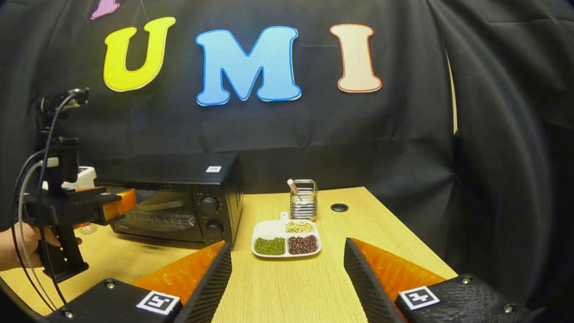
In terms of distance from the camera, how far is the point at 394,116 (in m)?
0.713

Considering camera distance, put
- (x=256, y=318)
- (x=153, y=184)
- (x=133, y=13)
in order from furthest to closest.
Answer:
(x=133, y=13), (x=153, y=184), (x=256, y=318)

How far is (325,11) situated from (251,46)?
0.984 ft

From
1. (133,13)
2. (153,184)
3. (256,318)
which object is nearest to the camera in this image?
(256,318)

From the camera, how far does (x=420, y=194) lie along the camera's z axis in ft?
2.445

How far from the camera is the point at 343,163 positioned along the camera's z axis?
2.437ft

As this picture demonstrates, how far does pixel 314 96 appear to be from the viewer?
67.9cm

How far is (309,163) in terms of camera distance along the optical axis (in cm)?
73.6

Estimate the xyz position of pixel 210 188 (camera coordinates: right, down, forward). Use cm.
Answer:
(-14.8, 6.2, 41.8)

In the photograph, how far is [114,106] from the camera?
63.2 centimetres

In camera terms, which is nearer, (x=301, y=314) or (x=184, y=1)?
(x=301, y=314)

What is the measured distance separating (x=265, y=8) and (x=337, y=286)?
89.0 cm

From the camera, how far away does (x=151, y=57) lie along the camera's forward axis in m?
0.600

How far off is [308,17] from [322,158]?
1.807ft

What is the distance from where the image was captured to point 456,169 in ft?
2.379

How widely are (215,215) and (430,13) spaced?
3.679ft

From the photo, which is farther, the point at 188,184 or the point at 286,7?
the point at 286,7

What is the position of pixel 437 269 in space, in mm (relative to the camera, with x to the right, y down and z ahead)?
(305, 255, 329)

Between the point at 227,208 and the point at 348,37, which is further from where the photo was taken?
the point at 348,37

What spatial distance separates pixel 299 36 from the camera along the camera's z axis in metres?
0.622

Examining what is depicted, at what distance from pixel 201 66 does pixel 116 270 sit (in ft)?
2.292

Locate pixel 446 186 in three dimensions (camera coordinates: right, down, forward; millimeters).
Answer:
(643, 124, 736)

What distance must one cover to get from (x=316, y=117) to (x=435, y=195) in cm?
59.6
